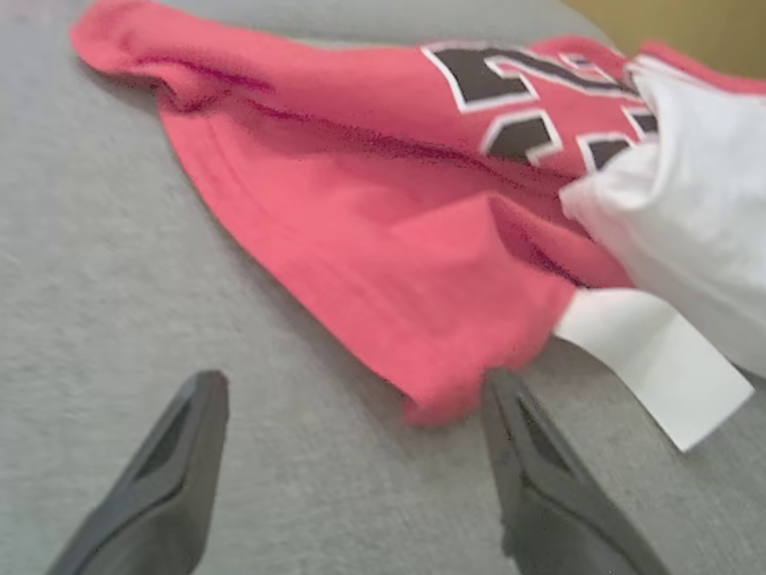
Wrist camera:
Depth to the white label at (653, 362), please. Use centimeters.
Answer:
About 19.0 cm.
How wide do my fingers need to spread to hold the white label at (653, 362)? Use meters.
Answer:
About 0.025 m.
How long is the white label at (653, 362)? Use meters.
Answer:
About 0.052 m.
